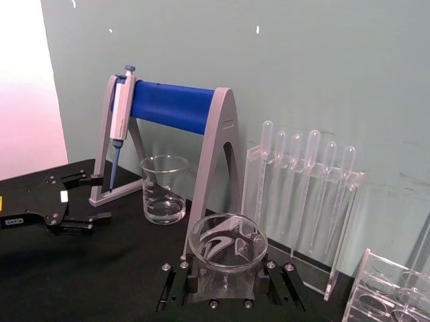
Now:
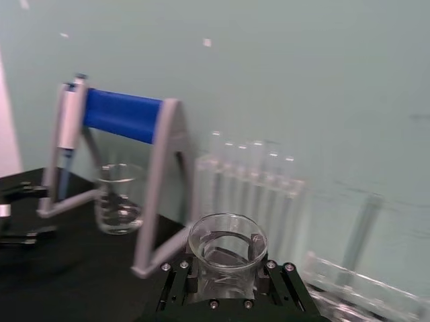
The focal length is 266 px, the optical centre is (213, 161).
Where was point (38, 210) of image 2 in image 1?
[90, 199]
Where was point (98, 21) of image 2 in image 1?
[145, 14]
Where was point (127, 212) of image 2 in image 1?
[170, 203]
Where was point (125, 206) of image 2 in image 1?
[169, 197]
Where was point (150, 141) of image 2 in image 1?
[202, 131]
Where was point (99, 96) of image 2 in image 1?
[148, 87]
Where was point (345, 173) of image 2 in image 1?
[413, 165]
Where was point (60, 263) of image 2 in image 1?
[112, 250]
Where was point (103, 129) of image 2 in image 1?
[152, 120]
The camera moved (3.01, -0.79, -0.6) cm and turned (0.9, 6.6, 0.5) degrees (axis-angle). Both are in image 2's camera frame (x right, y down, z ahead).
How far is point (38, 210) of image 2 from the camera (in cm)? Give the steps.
In image 1: (90, 199)
Lens distortion: small
Corrected for the turn = (90, 199) rotated by (-0.9, -6.6, -0.5) degrees = (51, 207)
Shift in x = 51 - 38 = 13 px
Pixels from centre = 51 - 213 = -162 px
Depth = (focal length * move right - pixels from centre * move ahead) / shift = (266 * 3.01 - (-162) * (-0.6)) / 13 = (800.66 - 97.2) / 13 = 703.46 / 13 = 54.1 cm
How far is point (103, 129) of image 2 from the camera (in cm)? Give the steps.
In image 1: (152, 120)
Lens distortion: small
Corrected for the turn = (152, 120) rotated by (-0.9, -6.6, -0.5) degrees = (119, 124)
Shift in x = 119 - 103 = 16 px
Pixels from centre = 119 - 213 = -94 px
Depth = (focal length * move right - pixels from centre * move ahead) / shift = (266 * 3.01 - (-94) * (-0.6)) / 16 = (800.66 - 56.4) / 16 = 744.26 / 16 = 46.5 cm
